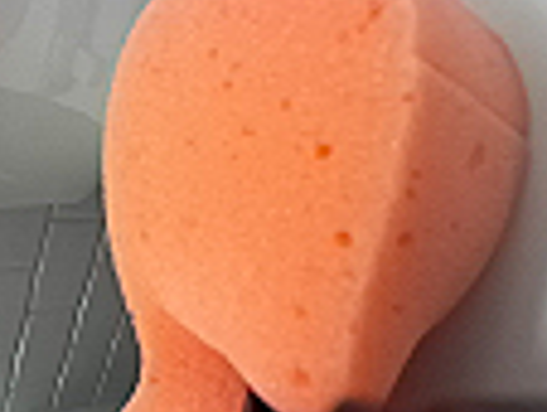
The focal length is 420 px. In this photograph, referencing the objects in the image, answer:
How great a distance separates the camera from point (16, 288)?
52.5 centimetres

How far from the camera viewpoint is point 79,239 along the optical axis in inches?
21.69

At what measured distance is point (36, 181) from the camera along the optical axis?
321 millimetres

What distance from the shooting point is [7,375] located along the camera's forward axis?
22.85 inches

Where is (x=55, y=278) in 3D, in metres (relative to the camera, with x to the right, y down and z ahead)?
(-0.303, 0.102, 0.555)

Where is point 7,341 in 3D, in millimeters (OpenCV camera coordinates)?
(-377, 193, 555)

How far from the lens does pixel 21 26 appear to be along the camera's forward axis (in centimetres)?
26.0

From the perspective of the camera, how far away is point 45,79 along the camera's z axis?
0.928 feet

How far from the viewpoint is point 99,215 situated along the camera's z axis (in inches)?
21.70

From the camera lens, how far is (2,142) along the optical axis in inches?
11.27

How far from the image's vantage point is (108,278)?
24.08 inches

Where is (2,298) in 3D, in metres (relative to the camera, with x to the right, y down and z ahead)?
(-0.359, 0.123, 0.519)
